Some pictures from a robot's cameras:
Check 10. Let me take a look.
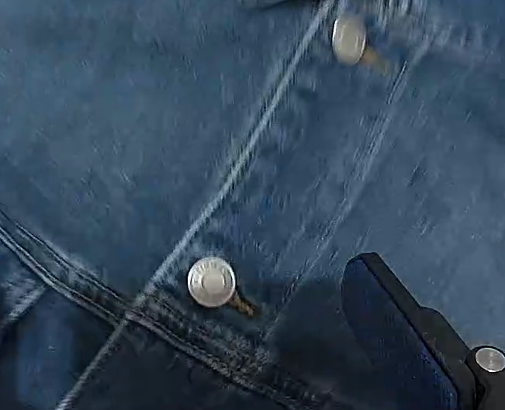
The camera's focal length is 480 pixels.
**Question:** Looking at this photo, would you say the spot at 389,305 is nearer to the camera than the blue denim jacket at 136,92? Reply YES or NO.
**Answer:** YES.

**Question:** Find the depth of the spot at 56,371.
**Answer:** 5.7 in.

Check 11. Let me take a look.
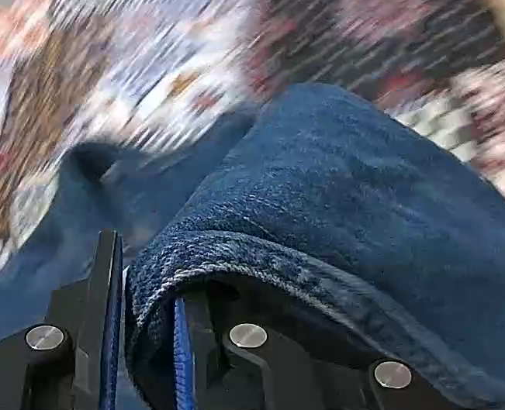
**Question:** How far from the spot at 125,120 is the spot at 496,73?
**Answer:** 13.1 in.

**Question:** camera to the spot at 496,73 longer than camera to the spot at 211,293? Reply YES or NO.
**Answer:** YES.

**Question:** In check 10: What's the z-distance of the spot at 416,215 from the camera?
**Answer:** 6.7 in.

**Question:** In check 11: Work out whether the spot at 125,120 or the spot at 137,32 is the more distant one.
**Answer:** The spot at 137,32.

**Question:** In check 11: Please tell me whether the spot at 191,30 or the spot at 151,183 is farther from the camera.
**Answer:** The spot at 191,30.

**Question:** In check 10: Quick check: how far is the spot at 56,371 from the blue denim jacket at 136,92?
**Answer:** 4.0 in.

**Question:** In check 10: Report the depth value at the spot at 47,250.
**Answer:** 5.9 in.

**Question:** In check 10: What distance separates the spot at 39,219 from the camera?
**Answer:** 6.0 in.

